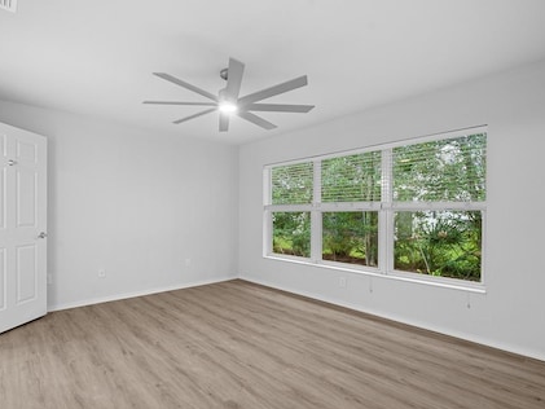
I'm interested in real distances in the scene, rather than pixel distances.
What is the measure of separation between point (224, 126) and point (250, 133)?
1788mm

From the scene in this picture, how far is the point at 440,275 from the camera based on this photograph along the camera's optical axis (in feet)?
12.3

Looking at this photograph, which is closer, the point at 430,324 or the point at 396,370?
the point at 396,370

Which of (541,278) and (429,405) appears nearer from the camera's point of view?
(429,405)

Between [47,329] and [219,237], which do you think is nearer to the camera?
[47,329]

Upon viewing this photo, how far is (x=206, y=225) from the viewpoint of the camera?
534cm

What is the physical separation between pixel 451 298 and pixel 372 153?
1.79 meters

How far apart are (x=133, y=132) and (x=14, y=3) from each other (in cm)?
270

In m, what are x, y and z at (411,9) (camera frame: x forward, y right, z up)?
(2.21, 0.81, 1.19)

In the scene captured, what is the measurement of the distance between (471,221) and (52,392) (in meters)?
3.87

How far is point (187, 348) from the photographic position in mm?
2751

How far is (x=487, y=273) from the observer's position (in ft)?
11.0

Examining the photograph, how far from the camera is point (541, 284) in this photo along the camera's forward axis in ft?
10.1

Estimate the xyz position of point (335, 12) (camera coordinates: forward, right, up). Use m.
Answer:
(2.16, 0.37, 1.19)

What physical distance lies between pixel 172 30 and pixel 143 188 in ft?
9.15

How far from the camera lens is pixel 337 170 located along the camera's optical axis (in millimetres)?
4629

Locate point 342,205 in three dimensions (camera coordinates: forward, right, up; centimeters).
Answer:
(455, 87, -1)

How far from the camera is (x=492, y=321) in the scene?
328 cm

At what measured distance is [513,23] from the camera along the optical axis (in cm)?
251

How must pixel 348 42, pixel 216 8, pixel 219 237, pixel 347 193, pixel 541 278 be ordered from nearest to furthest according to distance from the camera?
1. pixel 216 8
2. pixel 348 42
3. pixel 541 278
4. pixel 347 193
5. pixel 219 237

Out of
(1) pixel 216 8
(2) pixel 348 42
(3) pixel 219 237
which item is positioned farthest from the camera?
(3) pixel 219 237

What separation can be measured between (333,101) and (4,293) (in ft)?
12.9

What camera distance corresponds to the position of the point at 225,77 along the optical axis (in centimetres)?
281
